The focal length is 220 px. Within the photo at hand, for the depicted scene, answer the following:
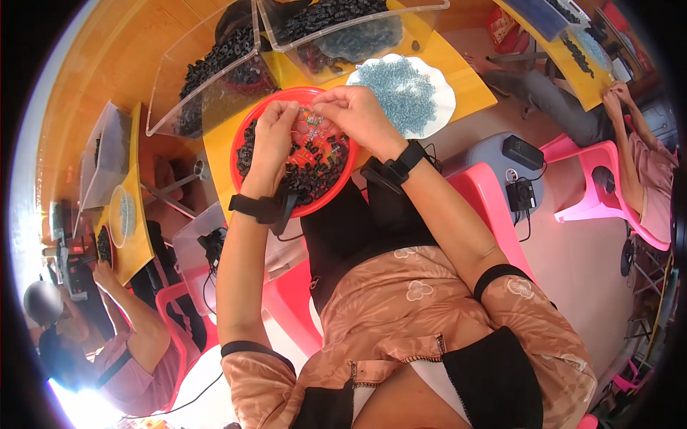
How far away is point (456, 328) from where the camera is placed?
0.197m

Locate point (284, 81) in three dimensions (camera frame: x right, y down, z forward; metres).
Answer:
(-0.140, -0.292, 0.395)

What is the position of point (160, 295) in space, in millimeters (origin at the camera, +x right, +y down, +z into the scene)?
(-591, 242, 473)

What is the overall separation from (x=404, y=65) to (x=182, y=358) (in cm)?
92.2

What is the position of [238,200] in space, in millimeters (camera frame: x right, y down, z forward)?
(-140, -22, 254)

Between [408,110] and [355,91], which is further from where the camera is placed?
[408,110]

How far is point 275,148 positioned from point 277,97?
19.7 cm

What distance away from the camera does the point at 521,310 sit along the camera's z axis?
16.5cm

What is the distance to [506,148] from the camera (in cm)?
48.5

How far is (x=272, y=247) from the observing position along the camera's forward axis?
96.2 centimetres

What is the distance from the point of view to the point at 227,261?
24.9 cm

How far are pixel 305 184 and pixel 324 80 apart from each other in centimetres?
21.4

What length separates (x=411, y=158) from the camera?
248 millimetres

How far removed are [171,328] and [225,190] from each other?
0.490 metres

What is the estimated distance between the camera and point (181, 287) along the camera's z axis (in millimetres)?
582

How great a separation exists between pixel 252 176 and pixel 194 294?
653mm

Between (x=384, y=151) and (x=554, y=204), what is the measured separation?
108.2 cm

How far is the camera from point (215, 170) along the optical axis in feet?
1.354

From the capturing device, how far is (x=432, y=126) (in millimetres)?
324
